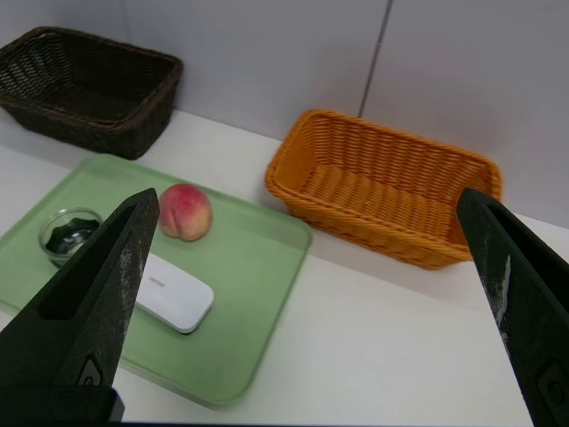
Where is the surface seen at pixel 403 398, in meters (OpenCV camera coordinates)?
(0.127, 0.199, 0.420)

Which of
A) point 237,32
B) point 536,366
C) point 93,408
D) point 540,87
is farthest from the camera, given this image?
point 237,32

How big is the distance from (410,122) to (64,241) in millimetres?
497

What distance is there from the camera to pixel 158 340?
1.434 feet

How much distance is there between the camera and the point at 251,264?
0.51m

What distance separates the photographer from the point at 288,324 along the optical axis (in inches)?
18.28

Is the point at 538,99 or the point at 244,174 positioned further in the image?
the point at 244,174

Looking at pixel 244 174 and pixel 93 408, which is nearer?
pixel 93 408

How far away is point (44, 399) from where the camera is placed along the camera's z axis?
0.180ft

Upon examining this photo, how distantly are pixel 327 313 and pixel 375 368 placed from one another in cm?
8.1

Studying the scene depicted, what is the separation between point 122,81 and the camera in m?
0.68

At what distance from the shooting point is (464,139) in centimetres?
56.3

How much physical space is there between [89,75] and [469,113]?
25.06 inches

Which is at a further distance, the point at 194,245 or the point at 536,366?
the point at 194,245

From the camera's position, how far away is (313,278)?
508mm

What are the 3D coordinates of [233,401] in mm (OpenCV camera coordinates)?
(-52, 194, 399)

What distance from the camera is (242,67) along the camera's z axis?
1.985 feet

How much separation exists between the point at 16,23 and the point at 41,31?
0.318ft

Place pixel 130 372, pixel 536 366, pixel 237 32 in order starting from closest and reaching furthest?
1. pixel 536 366
2. pixel 130 372
3. pixel 237 32

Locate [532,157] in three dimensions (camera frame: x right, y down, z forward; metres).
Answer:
(0.340, -0.077, 0.545)

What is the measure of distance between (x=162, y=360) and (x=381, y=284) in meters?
0.28

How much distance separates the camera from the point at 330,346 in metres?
0.45

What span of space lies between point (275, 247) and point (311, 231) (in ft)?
0.18
